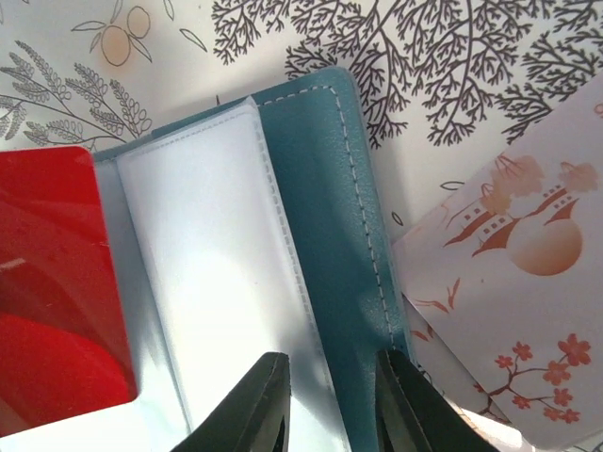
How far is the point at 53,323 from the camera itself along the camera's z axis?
10.6 centimetres

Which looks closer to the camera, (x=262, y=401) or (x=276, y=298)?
(x=262, y=401)

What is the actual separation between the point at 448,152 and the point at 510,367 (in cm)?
4.8

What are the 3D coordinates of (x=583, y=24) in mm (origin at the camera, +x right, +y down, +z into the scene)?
(49, -35, 66)

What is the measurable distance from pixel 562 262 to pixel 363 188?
0.042 metres

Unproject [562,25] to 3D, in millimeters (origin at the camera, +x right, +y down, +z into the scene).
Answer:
(46, -35, 67)

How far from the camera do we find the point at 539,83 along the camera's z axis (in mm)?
71

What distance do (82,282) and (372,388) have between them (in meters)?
0.076

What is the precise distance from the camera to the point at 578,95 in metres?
0.068

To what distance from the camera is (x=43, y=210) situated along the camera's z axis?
92 millimetres

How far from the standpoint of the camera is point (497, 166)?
0.249ft

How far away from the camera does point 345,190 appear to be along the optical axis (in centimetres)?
8.9

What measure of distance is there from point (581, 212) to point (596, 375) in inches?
1.29

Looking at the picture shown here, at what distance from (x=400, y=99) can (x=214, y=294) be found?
0.226ft

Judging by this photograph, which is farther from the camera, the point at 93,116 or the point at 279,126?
the point at 93,116

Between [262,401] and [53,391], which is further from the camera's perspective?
[53,391]

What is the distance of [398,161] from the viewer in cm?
8.6

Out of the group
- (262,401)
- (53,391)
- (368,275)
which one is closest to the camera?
(262,401)

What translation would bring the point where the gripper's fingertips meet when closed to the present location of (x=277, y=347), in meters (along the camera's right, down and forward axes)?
(-0.015, -0.004, 0.010)

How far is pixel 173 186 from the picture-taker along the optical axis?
0.367ft

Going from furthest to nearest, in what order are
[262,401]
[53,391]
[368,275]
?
1. [53,391]
2. [368,275]
3. [262,401]

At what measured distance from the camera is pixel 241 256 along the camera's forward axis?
103mm

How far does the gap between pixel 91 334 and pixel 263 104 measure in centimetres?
7.7

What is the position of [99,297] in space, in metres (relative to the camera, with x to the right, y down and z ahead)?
(-0.052, 0.019, 0.109)

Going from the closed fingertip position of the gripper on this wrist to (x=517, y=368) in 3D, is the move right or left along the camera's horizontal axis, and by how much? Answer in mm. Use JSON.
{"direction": "right", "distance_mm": 37}

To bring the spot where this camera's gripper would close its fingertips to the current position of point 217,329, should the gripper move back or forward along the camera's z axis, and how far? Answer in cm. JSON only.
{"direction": "forward", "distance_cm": 1.9}

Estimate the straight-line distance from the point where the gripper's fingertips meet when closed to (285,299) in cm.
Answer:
2.1
